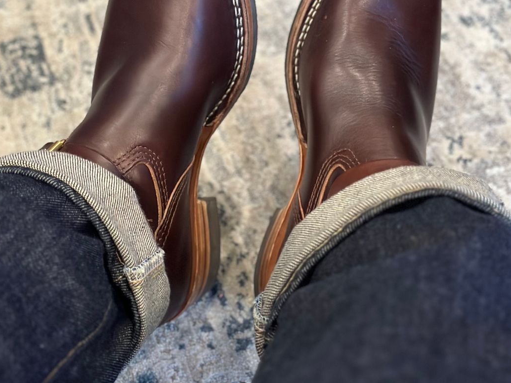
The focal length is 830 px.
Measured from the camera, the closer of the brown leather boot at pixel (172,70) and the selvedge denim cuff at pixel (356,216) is the selvedge denim cuff.
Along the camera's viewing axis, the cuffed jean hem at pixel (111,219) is 44.7 cm out.
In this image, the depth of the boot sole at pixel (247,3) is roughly 61.3 cm.
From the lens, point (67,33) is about 68.0 cm away.
